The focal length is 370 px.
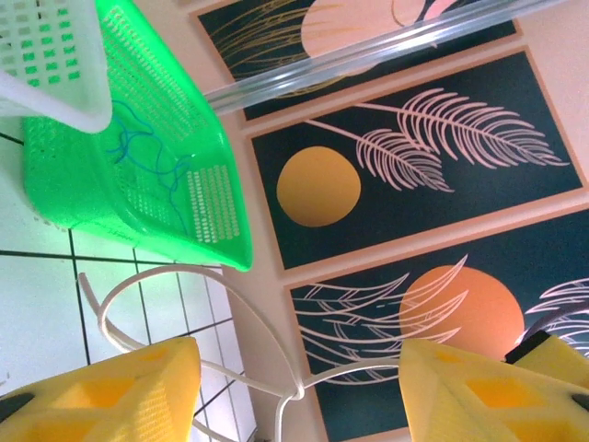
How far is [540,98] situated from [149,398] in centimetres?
90.0

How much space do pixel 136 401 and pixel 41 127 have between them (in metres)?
0.31

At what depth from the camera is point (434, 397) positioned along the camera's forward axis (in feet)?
0.24

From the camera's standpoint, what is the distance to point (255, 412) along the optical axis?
27.91 inches

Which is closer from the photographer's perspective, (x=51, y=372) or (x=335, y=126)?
(x=51, y=372)

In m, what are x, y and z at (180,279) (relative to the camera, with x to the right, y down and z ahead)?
(-0.165, 0.083, 0.537)

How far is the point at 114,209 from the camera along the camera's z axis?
0.867 ft

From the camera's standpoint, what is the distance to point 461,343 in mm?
696

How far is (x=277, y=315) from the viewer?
2.488 feet

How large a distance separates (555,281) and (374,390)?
403 mm

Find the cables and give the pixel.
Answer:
(290, 396)

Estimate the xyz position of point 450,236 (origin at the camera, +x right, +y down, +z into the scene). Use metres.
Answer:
(0.316, 0.026, 0.727)

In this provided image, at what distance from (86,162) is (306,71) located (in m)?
0.64

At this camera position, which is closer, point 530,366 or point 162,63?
point 530,366

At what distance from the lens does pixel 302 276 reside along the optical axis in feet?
2.51

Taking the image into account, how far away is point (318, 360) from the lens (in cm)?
73.4

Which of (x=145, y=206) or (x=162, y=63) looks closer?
(x=162, y=63)

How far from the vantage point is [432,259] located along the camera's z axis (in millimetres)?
727
